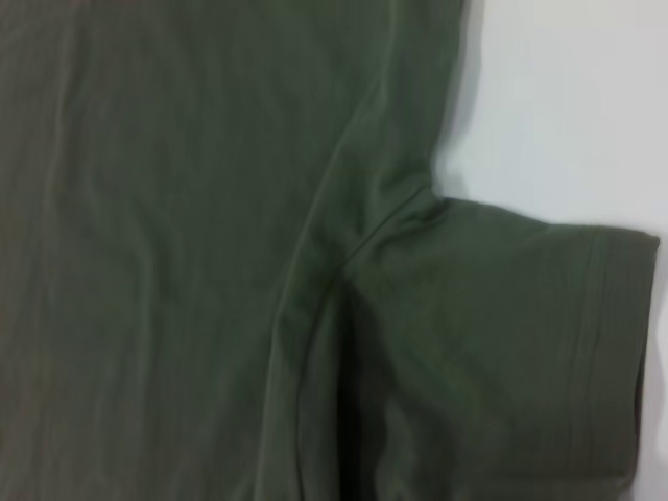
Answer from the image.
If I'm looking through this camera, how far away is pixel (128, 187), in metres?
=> 0.344 metres.
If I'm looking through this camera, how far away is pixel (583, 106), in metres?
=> 0.243 metres.
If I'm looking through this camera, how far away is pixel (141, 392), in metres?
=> 0.290 metres.
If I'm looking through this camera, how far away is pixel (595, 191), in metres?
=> 0.230 metres.
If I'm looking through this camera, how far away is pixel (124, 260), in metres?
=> 0.326 metres.
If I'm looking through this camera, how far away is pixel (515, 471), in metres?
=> 0.212 metres.
